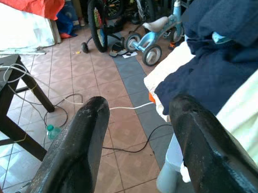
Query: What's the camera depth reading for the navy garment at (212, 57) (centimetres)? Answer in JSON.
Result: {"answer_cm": 22.9}
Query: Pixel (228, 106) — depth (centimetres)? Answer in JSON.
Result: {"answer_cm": 19.4}
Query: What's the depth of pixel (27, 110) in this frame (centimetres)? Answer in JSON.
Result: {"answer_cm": 123.4}
